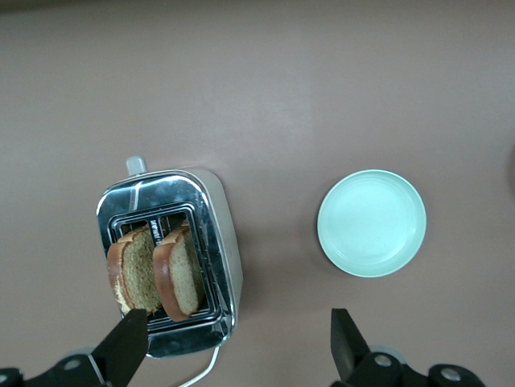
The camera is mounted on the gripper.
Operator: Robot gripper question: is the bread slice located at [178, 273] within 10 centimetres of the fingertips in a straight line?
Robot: no
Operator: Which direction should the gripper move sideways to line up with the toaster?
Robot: left
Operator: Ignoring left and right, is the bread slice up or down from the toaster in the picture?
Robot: down
